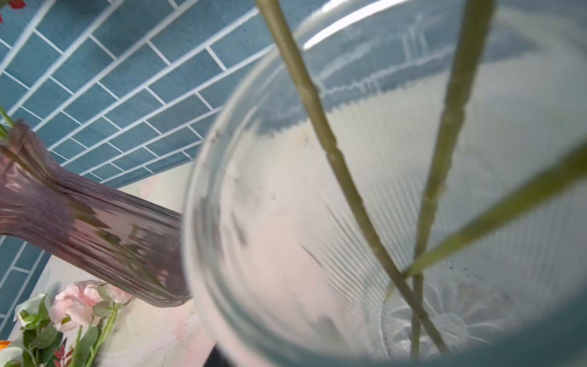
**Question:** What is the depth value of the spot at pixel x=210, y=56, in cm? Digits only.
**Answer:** 32.9

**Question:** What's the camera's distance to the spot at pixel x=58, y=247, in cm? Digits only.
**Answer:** 20.6

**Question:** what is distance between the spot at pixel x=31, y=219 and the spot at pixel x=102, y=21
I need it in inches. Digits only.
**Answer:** 9.4

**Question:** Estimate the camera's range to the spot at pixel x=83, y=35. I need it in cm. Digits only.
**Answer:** 31.2

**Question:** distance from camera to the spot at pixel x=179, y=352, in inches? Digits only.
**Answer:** 10.7

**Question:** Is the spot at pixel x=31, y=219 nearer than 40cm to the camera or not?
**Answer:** Yes.

